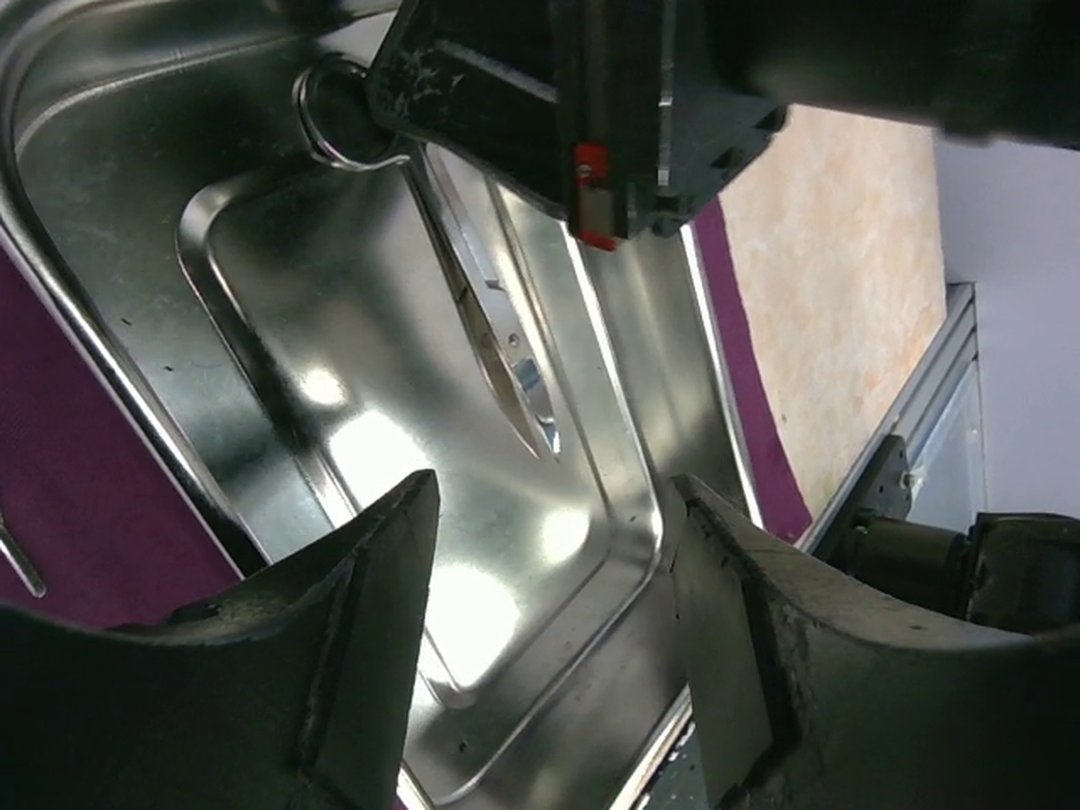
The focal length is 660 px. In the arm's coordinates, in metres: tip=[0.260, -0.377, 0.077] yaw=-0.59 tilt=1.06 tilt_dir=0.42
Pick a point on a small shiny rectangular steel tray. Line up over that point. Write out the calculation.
Small shiny rectangular steel tray: at (313, 329)
Going straight down, the gripper lands at: (411, 465)
Offset right in the image ≈ -0.031 m
Offset up in the image ≈ 0.038 m
Image right, in the arm's axes = (cos(yaw), sin(yaw)) = (cos(-0.59), sin(-0.59)) = (0.831, -0.556)
Image up, in the arm's axes = (-sin(yaw), cos(yaw)) = (0.556, 0.831)
Move = offset right × image right + offset up × image up = -0.031 × (0.831, -0.556) + 0.038 × (0.556, 0.831) = (-0.005, 0.049) m
Goal = tip + move = (0.260, -0.377) + (-0.005, 0.049) = (0.255, -0.328) m
Distance to move = √((-0.005)² + 0.049²) = 0.049 m
Lined up already (within 0.02 m)? 0.049 ≥ 0.02, so no
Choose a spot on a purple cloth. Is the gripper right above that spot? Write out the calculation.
Purple cloth: at (785, 513)
Going straight down, the gripper lands at: (411, 465)
Offset right in the image ≈ 0.233 m
Offset up in the image ≈ -0.049 m
Image right, in the arm's axes = (cos(yaw), sin(yaw)) = (cos(-0.59), sin(-0.59)) = (0.831, -0.556)
Image up, in the arm's axes = (-sin(yaw), cos(yaw)) = (0.556, 0.831)
Move = offset right × image right + offset up × image up = 0.233 × (0.831, -0.556) + (-0.049) × (0.556, 0.831) = (0.166, -0.170) m
Goal = tip + move = (0.260, -0.377) + (0.166, -0.170) = (0.426, -0.547) m
Distance to move = √(0.166² + (-0.170)²) = 0.238 m
Lined up (within 0.02 m)? 0.238 ≥ 0.02, so no
